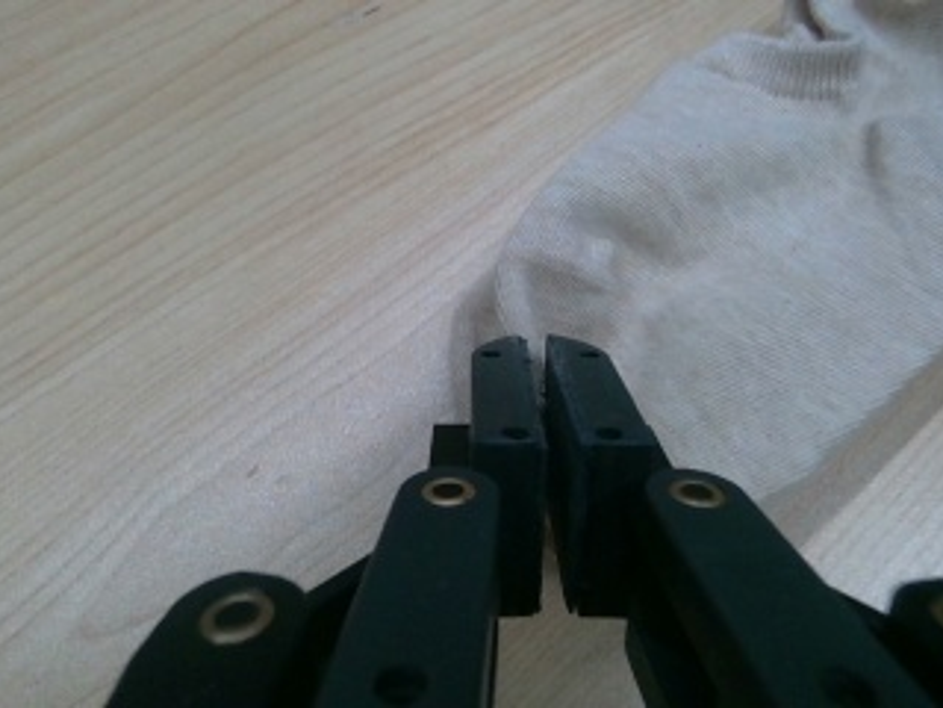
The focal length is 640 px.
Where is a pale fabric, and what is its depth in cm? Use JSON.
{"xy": [776, 240], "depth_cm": 13.8}
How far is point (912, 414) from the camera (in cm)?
12.7
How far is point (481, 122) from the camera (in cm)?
17.4
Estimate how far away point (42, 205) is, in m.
0.166
